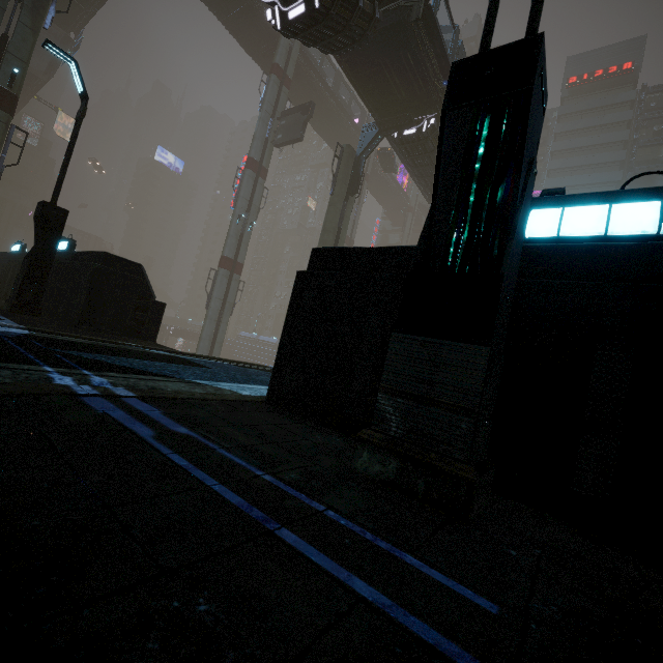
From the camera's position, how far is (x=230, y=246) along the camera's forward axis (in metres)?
28.2

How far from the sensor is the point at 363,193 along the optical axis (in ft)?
141

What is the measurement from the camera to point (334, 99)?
126 feet

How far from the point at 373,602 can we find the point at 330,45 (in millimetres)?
20259

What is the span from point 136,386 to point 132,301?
654cm

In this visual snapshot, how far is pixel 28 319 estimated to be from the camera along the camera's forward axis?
754 cm

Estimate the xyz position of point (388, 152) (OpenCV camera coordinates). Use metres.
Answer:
(6.19, -19.24, 35.69)

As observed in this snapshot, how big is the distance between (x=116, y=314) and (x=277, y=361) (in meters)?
6.77

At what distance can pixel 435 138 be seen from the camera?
2172 cm

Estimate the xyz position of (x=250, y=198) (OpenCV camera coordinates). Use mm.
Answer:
(-7156, -11714, 29172)

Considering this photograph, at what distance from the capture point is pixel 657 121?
46.4 metres

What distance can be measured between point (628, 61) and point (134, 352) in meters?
72.9

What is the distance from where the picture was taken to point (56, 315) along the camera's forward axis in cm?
866

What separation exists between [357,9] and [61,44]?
4508 centimetres

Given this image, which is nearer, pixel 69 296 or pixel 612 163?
pixel 69 296

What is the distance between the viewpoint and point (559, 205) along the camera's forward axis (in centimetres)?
270

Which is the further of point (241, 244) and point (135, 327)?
point (241, 244)

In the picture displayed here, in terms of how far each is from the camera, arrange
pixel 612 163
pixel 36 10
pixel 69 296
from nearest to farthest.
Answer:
1. pixel 69 296
2. pixel 36 10
3. pixel 612 163

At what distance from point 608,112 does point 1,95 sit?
6729 cm

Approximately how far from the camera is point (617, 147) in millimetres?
46156

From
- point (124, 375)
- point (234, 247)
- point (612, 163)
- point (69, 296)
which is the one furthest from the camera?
point (612, 163)

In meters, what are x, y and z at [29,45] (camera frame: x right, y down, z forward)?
(-15.59, -14.78, 17.11)

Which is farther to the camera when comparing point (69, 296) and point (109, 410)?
point (69, 296)
